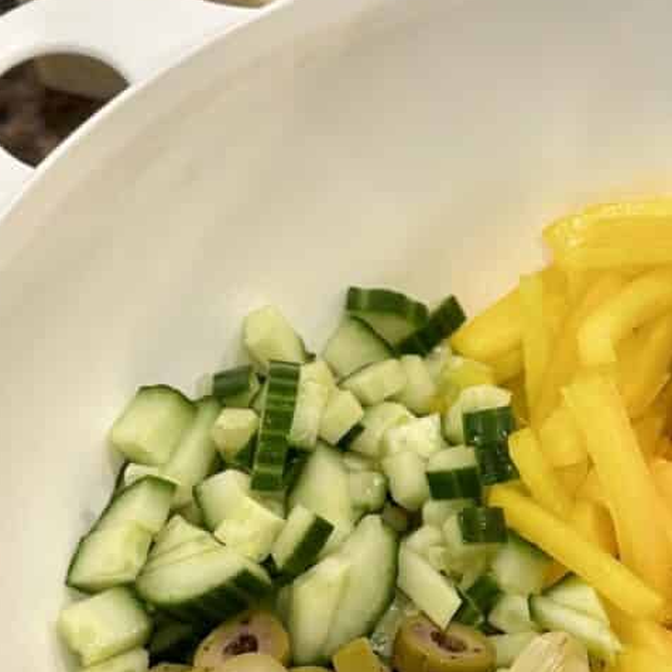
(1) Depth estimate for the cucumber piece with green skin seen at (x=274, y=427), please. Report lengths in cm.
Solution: 48.4 cm.
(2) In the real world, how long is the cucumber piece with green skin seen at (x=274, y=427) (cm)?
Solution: 2.6 cm.
